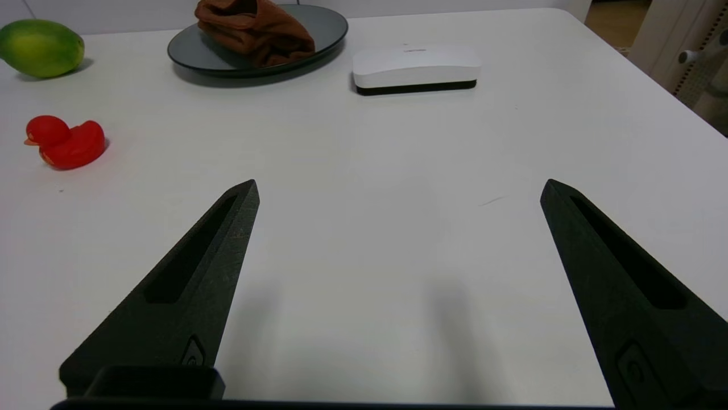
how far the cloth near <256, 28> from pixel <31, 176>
245 mm
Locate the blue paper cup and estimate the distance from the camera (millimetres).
not found
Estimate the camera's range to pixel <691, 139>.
299 mm
